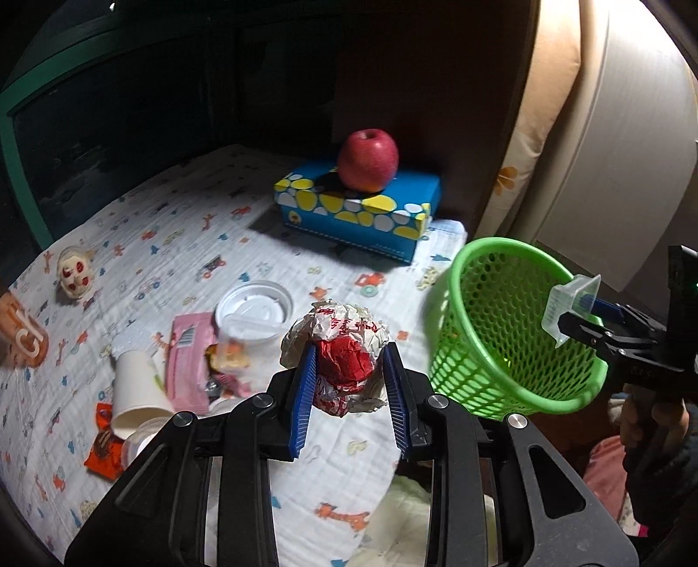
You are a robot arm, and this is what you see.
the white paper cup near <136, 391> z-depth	0.18 metres.
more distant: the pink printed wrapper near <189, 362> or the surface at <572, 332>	The pink printed wrapper near <189, 362>.
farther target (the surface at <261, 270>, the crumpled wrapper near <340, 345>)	The surface at <261, 270>.
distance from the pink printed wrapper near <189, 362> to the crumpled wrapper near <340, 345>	0.23 metres.
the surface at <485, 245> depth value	0.35 metres.
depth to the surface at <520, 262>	0.37 metres.
